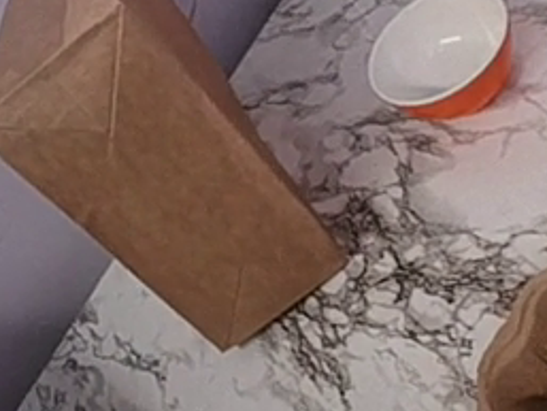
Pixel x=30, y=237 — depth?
74.9 centimetres
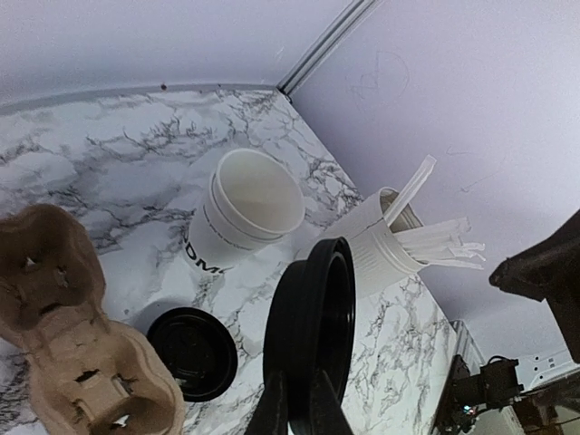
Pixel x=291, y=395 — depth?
8.3 centimetres
